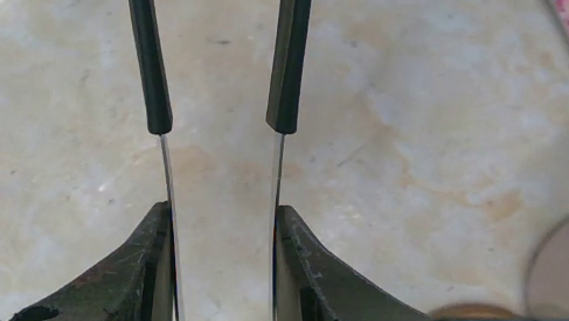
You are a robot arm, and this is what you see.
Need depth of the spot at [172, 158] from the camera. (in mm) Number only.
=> 252
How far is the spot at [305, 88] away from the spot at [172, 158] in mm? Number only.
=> 75
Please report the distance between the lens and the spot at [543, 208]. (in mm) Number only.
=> 269
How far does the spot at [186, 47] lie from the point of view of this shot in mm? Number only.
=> 246
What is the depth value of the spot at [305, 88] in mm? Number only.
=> 252
